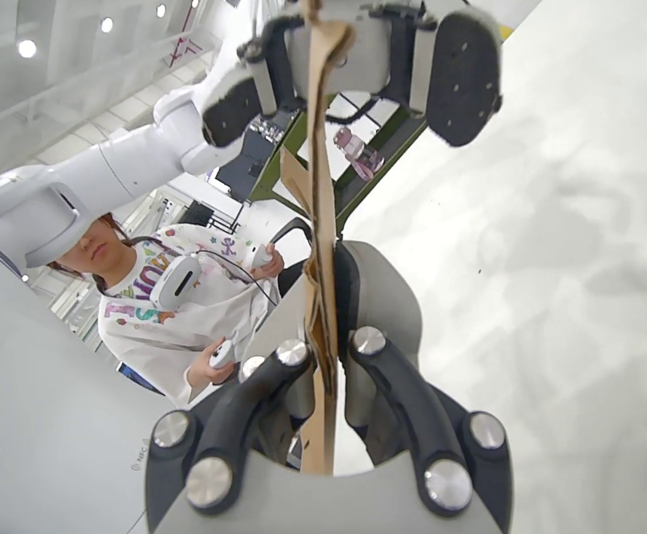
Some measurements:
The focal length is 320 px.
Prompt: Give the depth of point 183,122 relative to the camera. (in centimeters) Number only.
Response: 45.6

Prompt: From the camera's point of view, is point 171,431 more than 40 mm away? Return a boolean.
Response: True

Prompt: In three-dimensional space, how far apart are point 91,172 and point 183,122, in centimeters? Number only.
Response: 15.7

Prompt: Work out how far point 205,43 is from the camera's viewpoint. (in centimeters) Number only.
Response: 651.7

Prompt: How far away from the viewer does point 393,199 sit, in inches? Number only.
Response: 21.9

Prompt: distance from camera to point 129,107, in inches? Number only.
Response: 226.2

